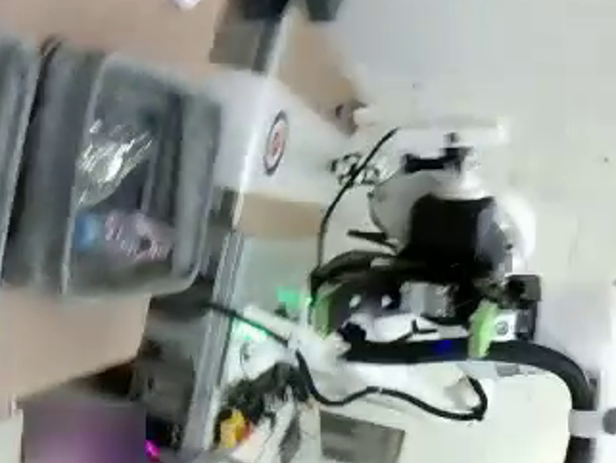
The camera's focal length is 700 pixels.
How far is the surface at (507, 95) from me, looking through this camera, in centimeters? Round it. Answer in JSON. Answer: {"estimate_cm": 339}
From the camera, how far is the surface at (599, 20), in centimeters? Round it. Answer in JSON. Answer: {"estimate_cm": 327}
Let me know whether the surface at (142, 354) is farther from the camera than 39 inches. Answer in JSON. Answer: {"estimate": true}
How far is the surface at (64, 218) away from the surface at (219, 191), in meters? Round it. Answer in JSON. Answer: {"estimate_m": 1.18}
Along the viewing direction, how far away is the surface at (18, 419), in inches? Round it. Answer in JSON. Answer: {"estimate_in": 35}
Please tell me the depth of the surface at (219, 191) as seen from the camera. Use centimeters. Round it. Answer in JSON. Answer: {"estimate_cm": 173}
